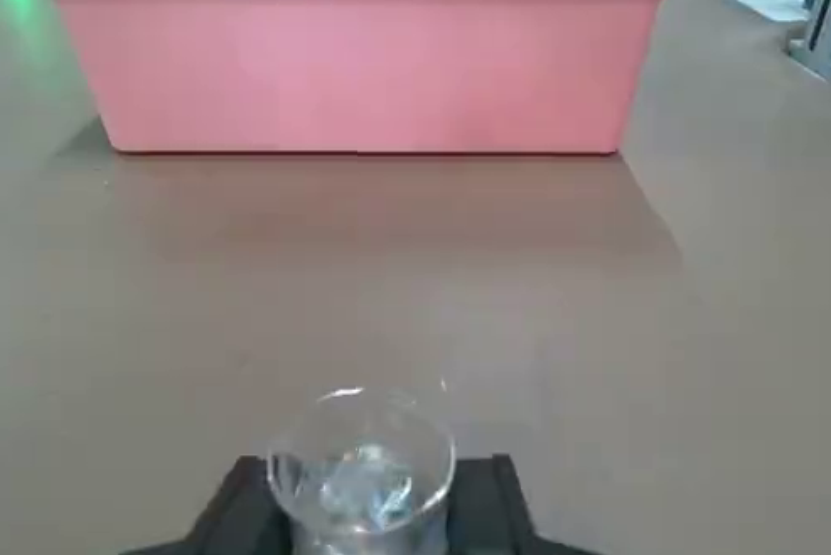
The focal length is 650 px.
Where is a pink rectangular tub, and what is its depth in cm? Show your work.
Position in the image: (361, 56)
Edges: (69, 33), (649, 36)
Size in pixels = √((649 - 69)² + (36 - 33)²) = 580 px
Real size ≈ 30.1 cm
Depth = focal length × real size / size in pixels = 650 × 30.1 / 580 = 33.7 cm
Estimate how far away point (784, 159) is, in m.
0.38
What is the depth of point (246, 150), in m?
0.38
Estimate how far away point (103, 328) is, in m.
0.25
